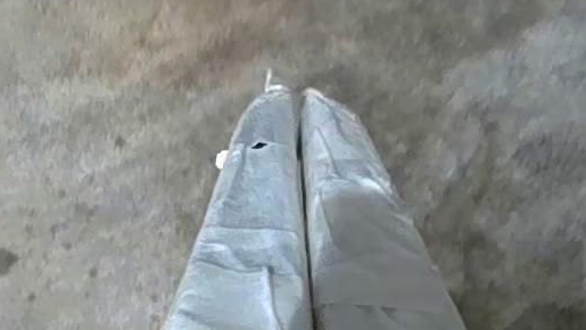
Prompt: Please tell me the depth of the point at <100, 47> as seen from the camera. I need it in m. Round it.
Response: It's 0.64 m away.

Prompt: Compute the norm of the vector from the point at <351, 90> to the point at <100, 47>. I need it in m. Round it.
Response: 0.22 m or so.

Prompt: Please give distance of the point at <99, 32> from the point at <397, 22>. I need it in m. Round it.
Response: My estimate is 0.27 m.

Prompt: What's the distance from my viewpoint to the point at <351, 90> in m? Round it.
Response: About 0.66 m.

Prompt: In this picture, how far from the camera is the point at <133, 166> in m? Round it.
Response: The point at <133, 166> sits about 0.63 m away.

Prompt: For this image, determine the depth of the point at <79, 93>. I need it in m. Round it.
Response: I'd estimate 0.63 m.

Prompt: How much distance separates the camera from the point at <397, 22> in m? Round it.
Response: The camera is 0.68 m from the point at <397, 22>.

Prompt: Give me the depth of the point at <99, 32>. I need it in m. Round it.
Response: Maybe 0.64 m.

